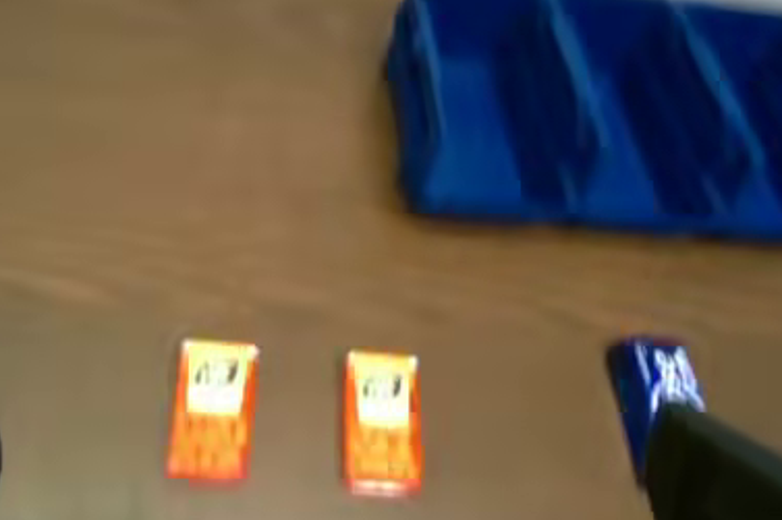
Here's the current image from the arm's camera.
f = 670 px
Getting the blue tray at (592, 146) to the orange box at (384, 438) means moving it which way on screen, right or left?
Left

To get to the orange box at (384, 438), does the blue tray at (592, 146) need to travel up or down in the frame?
Down

